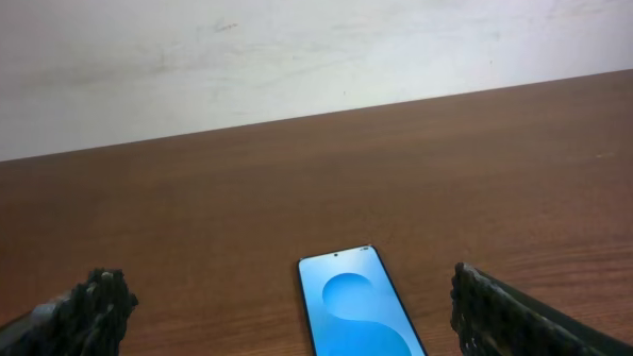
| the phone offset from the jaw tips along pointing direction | 5 in |
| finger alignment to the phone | 2 in right and 6 in down |
